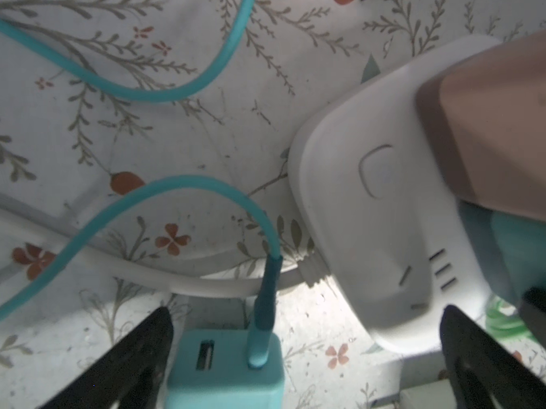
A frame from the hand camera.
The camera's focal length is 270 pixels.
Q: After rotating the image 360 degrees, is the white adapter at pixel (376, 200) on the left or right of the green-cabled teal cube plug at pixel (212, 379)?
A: Right.
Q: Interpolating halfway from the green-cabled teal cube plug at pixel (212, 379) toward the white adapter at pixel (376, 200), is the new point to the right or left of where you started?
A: Right.
